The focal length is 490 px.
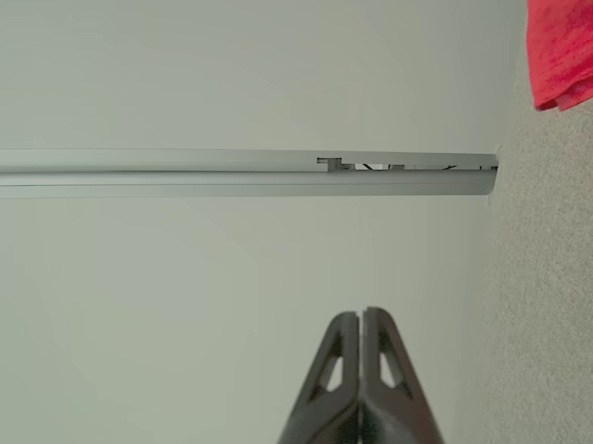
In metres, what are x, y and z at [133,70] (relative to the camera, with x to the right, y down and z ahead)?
(-0.212, -0.199, 0.678)

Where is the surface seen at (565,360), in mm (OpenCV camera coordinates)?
(150, 78, 258)

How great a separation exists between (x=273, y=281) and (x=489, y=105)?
42.2 centimetres

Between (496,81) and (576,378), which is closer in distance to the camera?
(576,378)

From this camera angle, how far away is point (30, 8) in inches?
25.63

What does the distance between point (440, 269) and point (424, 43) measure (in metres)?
0.34

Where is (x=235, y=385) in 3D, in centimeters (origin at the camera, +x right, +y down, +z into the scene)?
(-11.0, 29.8, 90.1)

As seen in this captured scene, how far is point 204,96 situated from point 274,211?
191mm

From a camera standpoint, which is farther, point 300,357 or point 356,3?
point 300,357

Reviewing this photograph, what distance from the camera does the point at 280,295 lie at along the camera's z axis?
0.82 meters

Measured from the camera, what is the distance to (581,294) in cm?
24.6

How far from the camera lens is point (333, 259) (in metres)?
0.78

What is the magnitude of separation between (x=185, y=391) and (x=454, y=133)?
2.124 feet

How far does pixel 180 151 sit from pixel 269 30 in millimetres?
208

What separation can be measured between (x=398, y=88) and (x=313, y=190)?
0.625ft

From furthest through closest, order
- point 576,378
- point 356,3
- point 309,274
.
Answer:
point 309,274
point 356,3
point 576,378

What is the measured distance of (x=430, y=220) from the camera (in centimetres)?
73.5

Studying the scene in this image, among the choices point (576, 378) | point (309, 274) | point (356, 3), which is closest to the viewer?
point (576, 378)

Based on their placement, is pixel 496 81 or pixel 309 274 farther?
pixel 309 274

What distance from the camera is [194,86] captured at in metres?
0.68

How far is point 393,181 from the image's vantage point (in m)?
0.72

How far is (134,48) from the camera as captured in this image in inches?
26.21

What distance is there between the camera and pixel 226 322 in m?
0.84
